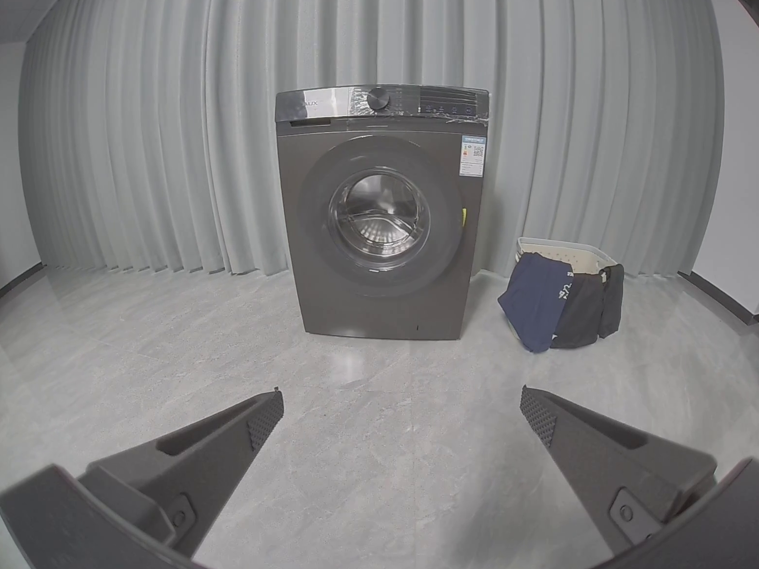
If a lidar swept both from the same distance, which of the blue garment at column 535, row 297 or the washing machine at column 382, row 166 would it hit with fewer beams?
The blue garment.
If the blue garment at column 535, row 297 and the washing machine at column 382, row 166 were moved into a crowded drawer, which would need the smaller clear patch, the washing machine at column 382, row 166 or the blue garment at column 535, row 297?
The blue garment.
